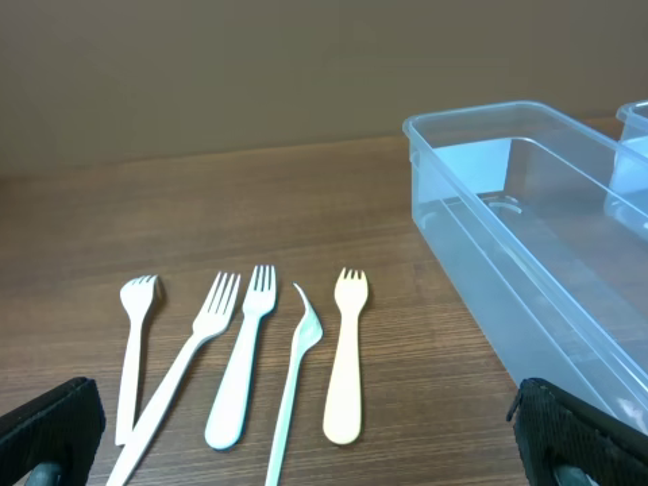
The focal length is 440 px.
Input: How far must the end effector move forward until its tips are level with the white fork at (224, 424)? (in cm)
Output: It's 12.0cm.
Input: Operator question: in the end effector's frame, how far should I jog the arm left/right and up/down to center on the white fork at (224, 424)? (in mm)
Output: Move the gripper 52mm left and 144mm down.
